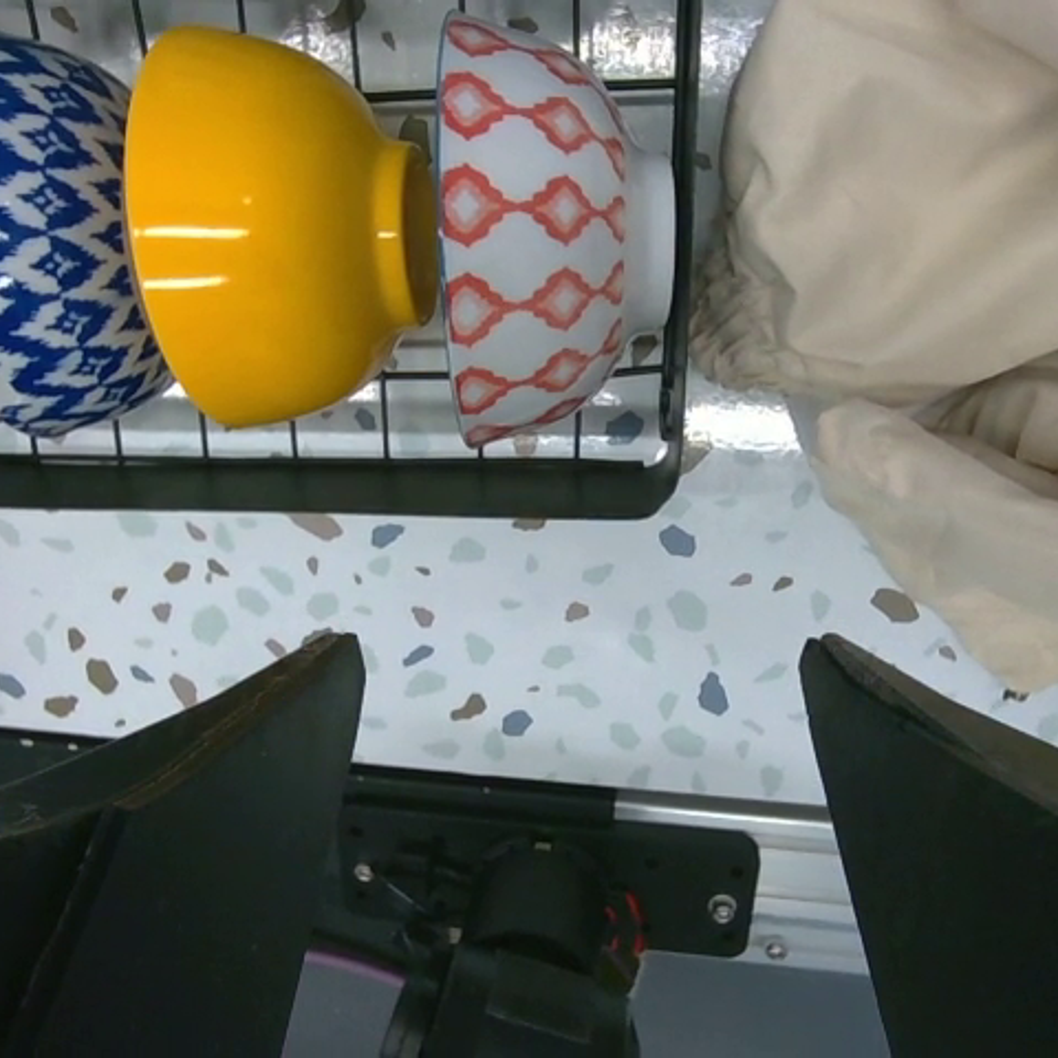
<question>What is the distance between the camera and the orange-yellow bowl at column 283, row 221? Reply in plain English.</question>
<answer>It's 21.2 cm away.</answer>
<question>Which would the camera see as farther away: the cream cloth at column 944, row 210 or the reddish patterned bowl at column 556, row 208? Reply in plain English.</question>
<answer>the cream cloth</answer>
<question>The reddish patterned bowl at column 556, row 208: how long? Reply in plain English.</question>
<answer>I'd put the reddish patterned bowl at column 556, row 208 at 9.1 cm.</answer>
